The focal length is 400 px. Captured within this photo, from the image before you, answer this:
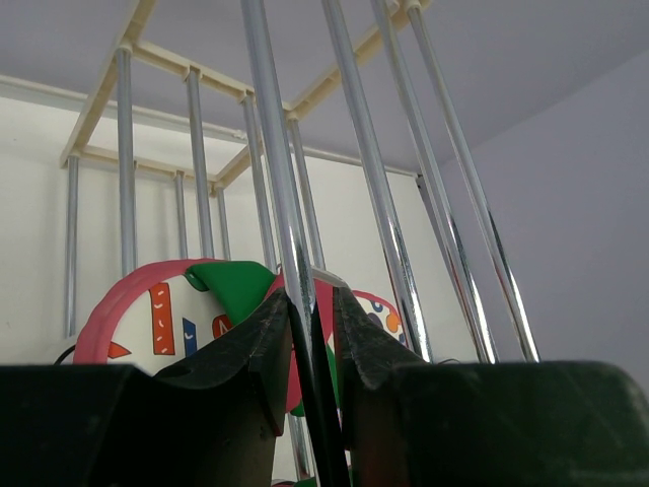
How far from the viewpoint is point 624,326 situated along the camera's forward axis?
0.74 meters

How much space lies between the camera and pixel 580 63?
70.5cm

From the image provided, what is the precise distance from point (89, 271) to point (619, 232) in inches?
34.39

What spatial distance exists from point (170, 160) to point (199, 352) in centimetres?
50.0

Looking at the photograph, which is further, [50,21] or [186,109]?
[186,109]

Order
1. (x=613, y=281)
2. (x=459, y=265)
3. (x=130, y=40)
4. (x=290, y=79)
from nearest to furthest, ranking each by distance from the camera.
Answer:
1. (x=459, y=265)
2. (x=130, y=40)
3. (x=290, y=79)
4. (x=613, y=281)

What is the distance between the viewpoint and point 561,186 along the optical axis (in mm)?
815

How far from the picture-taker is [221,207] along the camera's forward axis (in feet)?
1.80

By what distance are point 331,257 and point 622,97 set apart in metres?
0.63

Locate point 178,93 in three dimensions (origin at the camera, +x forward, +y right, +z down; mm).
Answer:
(525, -198, -207)

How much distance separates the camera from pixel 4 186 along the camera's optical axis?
0.39 m

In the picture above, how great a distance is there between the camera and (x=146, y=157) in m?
0.51

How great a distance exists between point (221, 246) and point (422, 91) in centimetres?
42.2

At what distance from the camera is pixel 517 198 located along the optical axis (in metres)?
0.87

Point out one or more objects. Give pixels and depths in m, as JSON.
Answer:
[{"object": "flip-flop", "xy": [152, 315], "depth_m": 0.214}]

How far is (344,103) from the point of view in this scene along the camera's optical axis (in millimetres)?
639

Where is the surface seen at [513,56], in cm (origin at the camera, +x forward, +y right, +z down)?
(63.5, 30.1, -31.2)

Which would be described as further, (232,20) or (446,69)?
(446,69)
